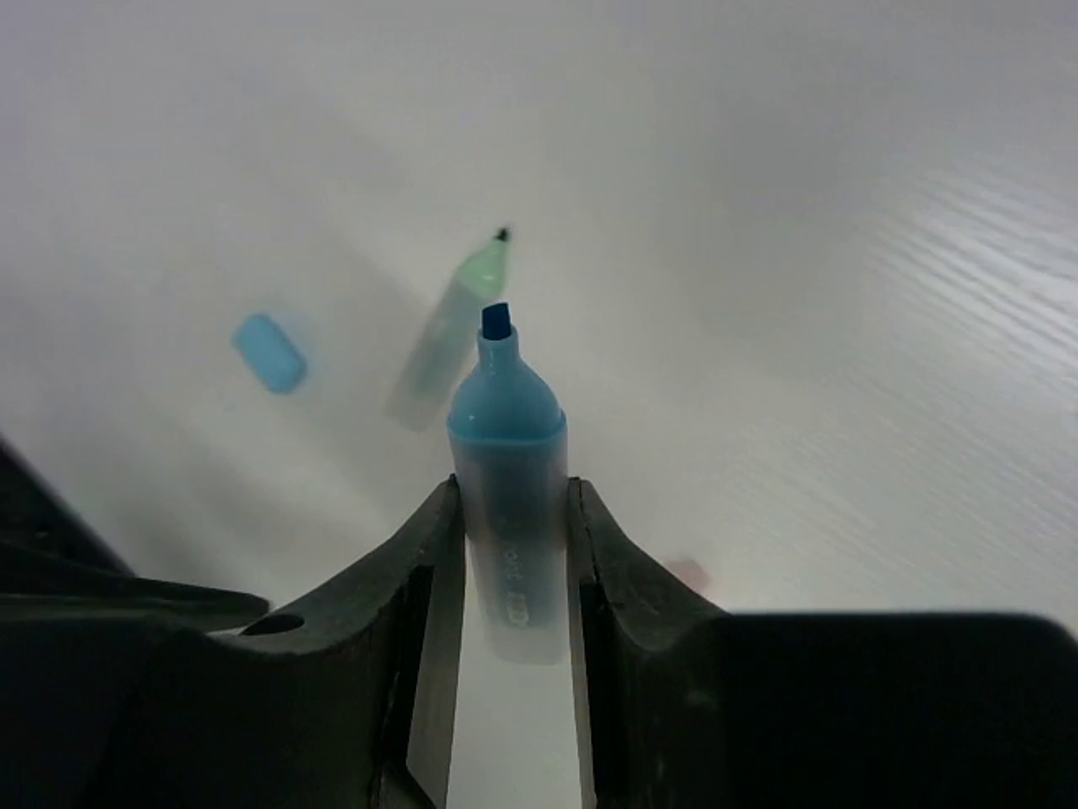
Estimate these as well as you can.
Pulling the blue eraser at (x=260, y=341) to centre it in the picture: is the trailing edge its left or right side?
Left
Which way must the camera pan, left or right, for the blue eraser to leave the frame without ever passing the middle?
Right
